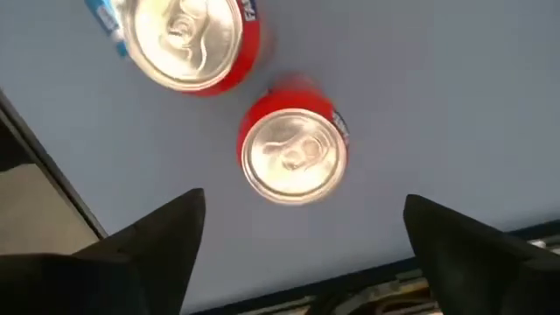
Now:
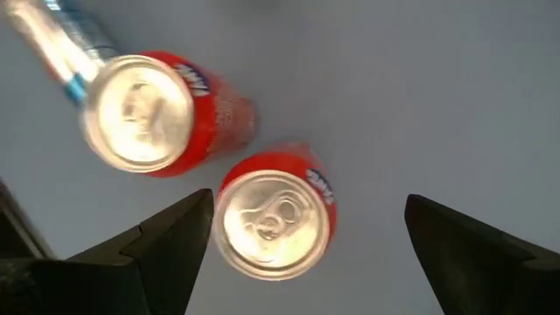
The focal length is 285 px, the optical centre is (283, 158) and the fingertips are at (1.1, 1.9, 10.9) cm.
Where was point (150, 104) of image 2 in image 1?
[197, 20]
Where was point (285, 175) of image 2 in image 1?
[313, 115]
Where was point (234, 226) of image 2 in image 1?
[259, 157]
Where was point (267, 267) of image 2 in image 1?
[285, 192]
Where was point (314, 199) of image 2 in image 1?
[336, 139]
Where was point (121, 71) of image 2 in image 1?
out of view
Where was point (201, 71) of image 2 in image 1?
out of view
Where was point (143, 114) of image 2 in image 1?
[187, 28]
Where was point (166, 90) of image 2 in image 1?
[215, 8]
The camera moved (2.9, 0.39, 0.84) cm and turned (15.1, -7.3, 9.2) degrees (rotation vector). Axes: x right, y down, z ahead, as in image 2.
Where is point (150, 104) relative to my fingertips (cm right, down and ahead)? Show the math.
Same point in image 1: (197, 20)
Lens distortion: small
With the camera's turn undone = (197, 20) rotated by (-15.1, 7.3, -9.2) degrees = (228, 117)
Shift in x = 228 - 150 = 78 px
Pixels from centre = 228 - 283 = -55 px
Depth = (focal length * move right - pixels from centre * move ahead) / shift = (285 * 2.9 - (-55) * 0.84) / 78 = (826.5 - (-46.2)) / 78 = 872.7 / 78 = 11.2 cm
Right of the camera = (x - centre x) * depth / focal length = (150 - 283) * 11.2 / 285 = -5.2 cm
Down from the camera = (y - centre y) * depth / focal length = (104 - 158) * 11.2 / 285 = -2.1 cm
From the fingertips = (right, down, depth) - fingertips = (-5.2, -2.1, 11.2) - (1.1, 1.9, 10.9) = (-6.3, -4.0, 0.3) cm
Would the fingertips close on that exact spot? no
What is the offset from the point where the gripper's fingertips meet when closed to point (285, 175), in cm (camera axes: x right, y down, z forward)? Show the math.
Same point in image 1: (313, 115)
Lens distortion: small
With the camera's turn undone = (313, 115) rotated by (-15.1, 7.3, -9.2) degrees = (349, 183)
Shift in x = 349 - 285 = 64 px
Pixels from centre = 349 - 283 = 66 px
Depth = (focal length * move right - pixels from centre * move ahead) / shift = (285 * 2.9 - 66 * 0.84) / 64 = (826.5 - 55.44) / 64 = 771.06 / 64 = 12.0 cm
Right of the camera = (x - centre x) * depth / focal length = (285 - 283) * 12.0 / 285 = 0.1 cm
Down from the camera = (y - centre y) * depth / focal length = (175 - 158) * 12.0 / 285 = 0.7 cm
From the fingertips = (right, down, depth) - fingertips = (0.1, 0.7, 12.0) - (1.1, 1.9, 10.9) = (-1.0, -1.2, 1.1) cm
Would the fingertips close on that exact spot? maybe
